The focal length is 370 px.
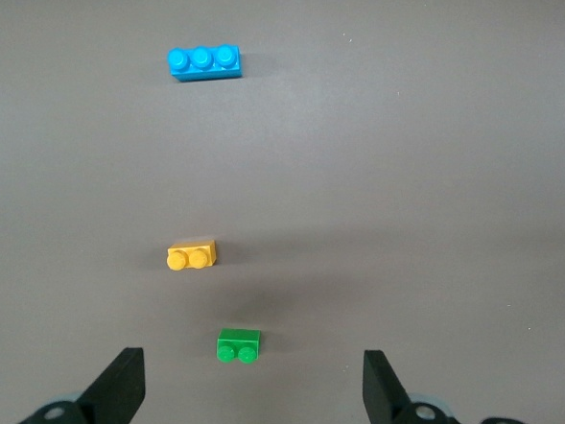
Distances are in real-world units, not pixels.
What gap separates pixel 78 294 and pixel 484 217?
0.654 meters

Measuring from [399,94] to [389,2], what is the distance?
127mm

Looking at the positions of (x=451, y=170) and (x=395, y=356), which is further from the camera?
(x=395, y=356)

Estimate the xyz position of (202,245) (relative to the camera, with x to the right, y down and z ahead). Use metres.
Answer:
(-0.118, 0.049, 0.550)

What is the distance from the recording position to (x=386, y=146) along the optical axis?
21.93 inches

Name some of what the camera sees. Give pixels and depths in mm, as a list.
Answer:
- green two-stud brick (238, 345): 561 mm
- blue three-stud brick (203, 59): 498 mm
- yellow block (193, 255): 533 mm

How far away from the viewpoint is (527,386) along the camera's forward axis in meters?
0.620

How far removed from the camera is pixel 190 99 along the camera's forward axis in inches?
21.38

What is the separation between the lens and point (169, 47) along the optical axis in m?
0.531

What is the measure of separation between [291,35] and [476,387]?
636 mm

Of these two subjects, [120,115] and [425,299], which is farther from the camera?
[425,299]

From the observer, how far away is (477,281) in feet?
1.940

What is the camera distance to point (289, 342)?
0.604 metres

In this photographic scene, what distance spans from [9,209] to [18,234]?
1.60 inches

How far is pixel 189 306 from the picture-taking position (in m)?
0.593

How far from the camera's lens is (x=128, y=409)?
142 millimetres

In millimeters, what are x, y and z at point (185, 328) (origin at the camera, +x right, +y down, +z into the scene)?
(-158, 190, 599)
